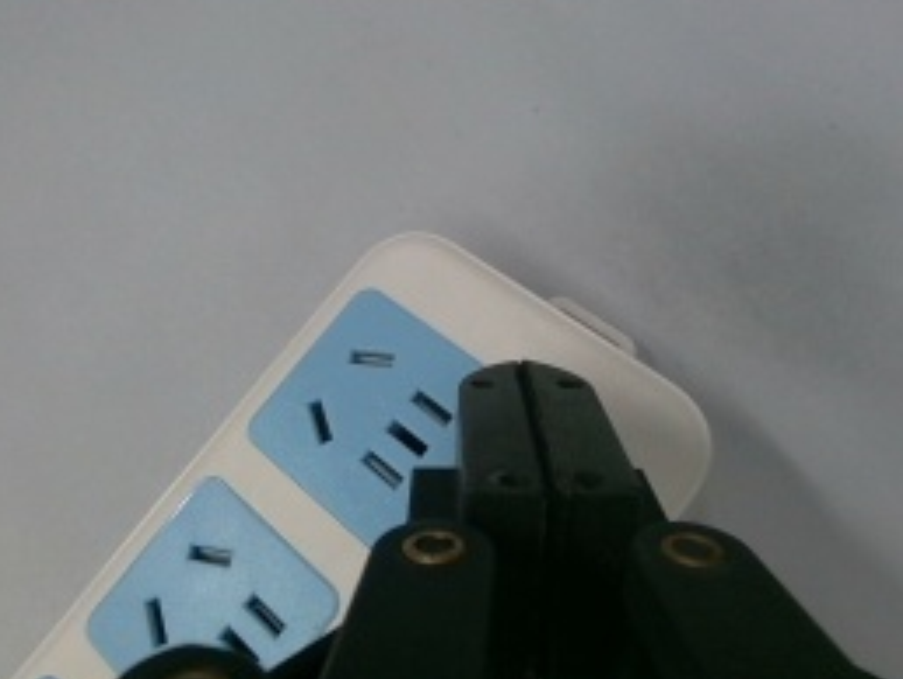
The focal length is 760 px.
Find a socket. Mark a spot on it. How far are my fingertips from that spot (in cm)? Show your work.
Where the fingertips would meet: pixel (500, 411), depth ≈ 11.2 cm
Socket: pixel (355, 421), depth ≈ 12.8 cm
Ahead = object depth − fingertip depth = 12.8 − 11.2 = 1.6 cm
Right of the fingertips ≈ -2.3 cm
Down from the fingertips ≈ 0.3 cm
Distance = √(ahead² + right² + down²) = √(1.6² + (-2.3)² + 0.3²) = 2.8 cm
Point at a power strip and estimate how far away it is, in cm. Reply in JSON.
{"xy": [232, 572], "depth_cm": 12.4}
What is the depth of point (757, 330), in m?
0.146
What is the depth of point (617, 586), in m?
0.073
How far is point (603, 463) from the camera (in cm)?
7.7
